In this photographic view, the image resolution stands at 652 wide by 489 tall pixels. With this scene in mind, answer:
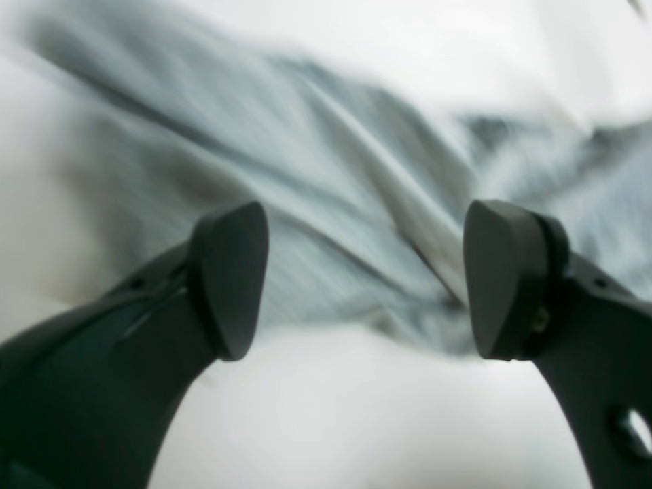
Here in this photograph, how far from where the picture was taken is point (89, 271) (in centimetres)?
16.8

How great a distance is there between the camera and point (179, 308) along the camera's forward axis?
7.9cm

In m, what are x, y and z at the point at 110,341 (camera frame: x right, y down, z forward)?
(-0.035, 0.016, 0.065)

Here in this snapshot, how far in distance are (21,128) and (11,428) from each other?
0.553 ft

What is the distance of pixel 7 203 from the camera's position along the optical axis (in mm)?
163

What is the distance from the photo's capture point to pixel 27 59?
185 millimetres

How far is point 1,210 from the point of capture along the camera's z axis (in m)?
0.161

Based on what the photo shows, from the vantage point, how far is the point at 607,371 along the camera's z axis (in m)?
0.061

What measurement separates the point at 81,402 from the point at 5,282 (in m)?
0.129

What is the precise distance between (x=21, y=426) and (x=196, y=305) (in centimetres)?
3.5

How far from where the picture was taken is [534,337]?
0.253 ft

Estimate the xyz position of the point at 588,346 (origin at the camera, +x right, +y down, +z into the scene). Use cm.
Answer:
(5.1, 2.0, 6.5)

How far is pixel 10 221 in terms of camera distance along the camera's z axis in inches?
6.35
